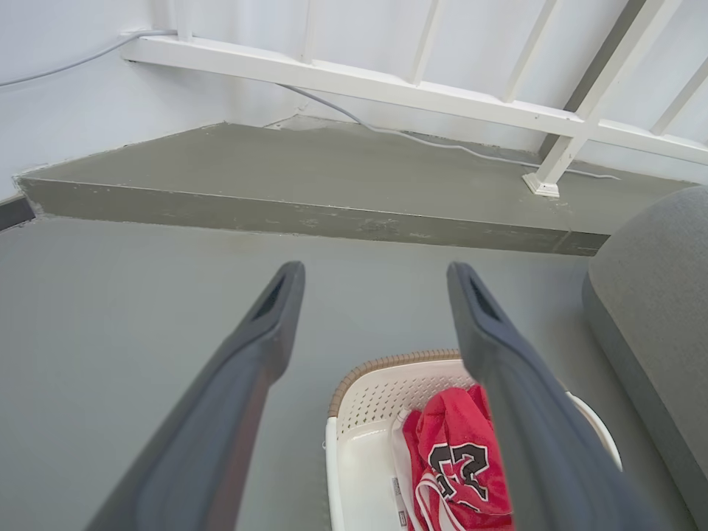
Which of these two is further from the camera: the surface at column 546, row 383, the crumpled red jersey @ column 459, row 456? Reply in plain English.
Of the surface at column 546, row 383 and the crumpled red jersey @ column 459, row 456, the camera is farther from the crumpled red jersey @ column 459, row 456.
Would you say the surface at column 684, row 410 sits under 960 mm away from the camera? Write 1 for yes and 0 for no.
1
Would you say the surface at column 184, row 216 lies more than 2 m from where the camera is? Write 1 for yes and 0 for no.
0
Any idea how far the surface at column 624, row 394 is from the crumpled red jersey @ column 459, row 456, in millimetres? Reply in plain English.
The straight-line distance between the surface at column 624, row 394 and the crumpled red jersey @ column 459, row 456 is 380 mm.
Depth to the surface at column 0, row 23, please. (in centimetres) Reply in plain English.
Seen from the camera, the surface at column 0, row 23 lies at a depth of 39.9 cm.
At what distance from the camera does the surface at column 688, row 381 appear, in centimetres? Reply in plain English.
The camera sees the surface at column 688, row 381 at a depth of 43.8 cm.
